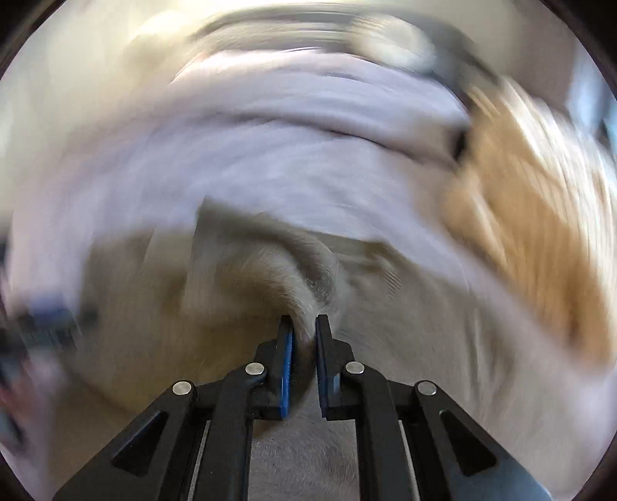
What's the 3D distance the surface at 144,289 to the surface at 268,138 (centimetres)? About 29.5 centimetres.
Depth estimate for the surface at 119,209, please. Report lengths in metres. About 0.246 metres.
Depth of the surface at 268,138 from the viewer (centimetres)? About 34.8 centimetres.
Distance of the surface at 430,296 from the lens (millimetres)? About 173 millimetres.
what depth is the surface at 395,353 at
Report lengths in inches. About 5.9 inches.
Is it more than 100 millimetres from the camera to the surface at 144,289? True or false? True.
